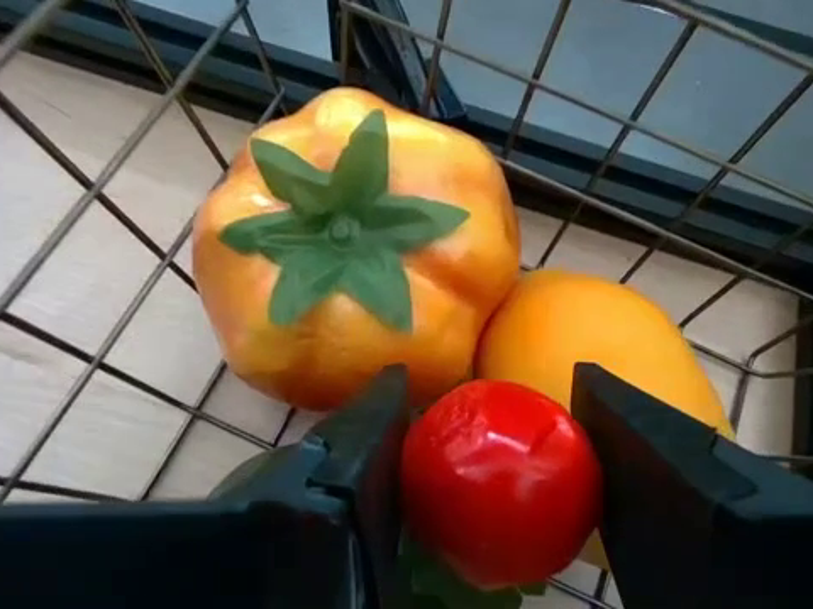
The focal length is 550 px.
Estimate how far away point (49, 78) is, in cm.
19.3
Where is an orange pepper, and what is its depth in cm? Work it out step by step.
Location: (307, 347)
Edges: (283, 399), (419, 117)
Size in the image = sqrt((419 - 283)^2 + (399 - 117)^2) = 313 px
True size: about 7.2 cm
Distance from the camera = focal length * true size / size in the image = 550 * 7.2 / 313 = 12.7 cm
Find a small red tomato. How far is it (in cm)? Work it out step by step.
Location: (498, 467)
Edges: (423, 416), (579, 549)
Size in the image = sqrt((579 - 423)^2 + (549 - 416)^2) = 205 px
True size: about 3.2 cm
Distance from the camera = focal length * true size / size in the image = 550 * 3.2 / 205 = 8.6 cm
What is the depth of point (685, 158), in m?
0.21
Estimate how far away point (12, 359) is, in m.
0.16
